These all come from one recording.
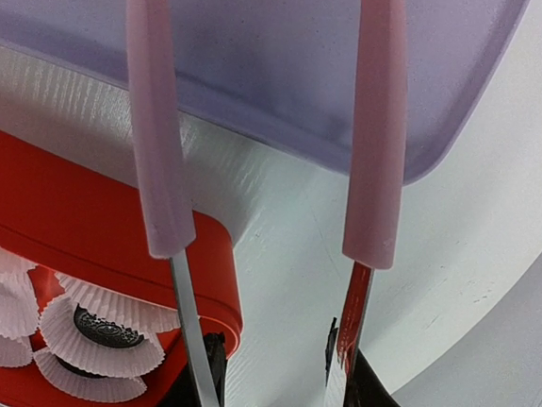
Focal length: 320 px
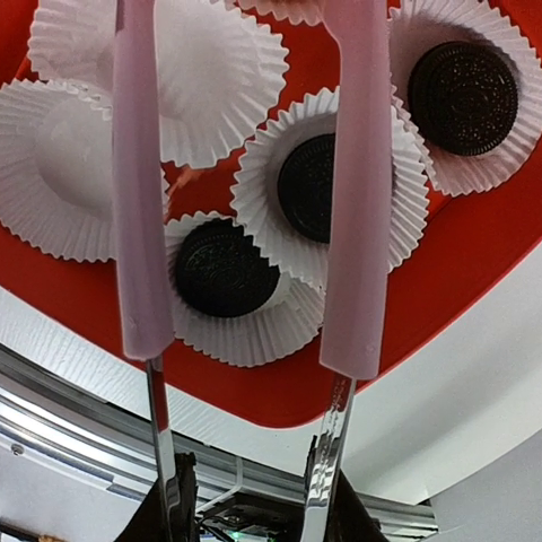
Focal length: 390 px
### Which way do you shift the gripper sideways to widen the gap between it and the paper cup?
left

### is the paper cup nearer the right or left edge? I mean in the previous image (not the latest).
left

